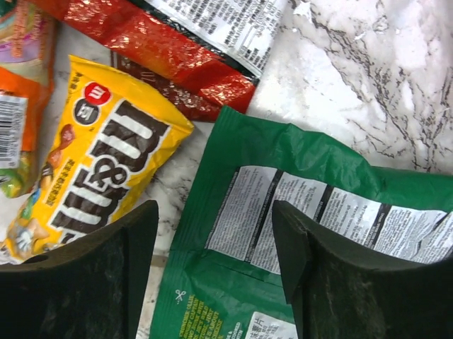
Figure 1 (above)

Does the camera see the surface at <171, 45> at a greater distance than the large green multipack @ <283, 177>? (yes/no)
No.
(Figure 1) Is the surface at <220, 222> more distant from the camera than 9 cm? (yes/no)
Yes.
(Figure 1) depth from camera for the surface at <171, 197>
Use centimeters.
Close to 17.0 cm.
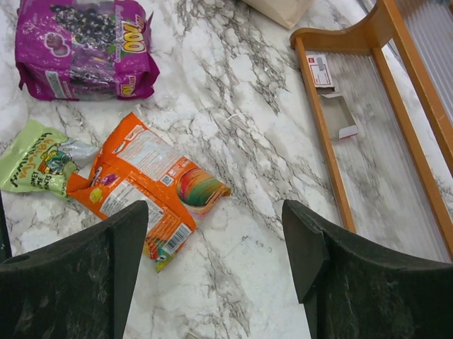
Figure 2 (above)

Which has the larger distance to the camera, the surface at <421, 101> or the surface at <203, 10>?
The surface at <203, 10> lies farther out.
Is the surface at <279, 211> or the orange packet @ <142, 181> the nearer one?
The orange packet @ <142, 181>, by the look of it.
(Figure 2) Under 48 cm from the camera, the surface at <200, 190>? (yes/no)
Yes.
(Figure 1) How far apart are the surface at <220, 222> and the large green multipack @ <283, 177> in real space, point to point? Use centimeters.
The distance is about 4.4 cm.
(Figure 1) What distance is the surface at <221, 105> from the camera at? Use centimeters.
I'd estimate 14.4 cm.
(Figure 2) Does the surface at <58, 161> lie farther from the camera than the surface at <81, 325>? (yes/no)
Yes.
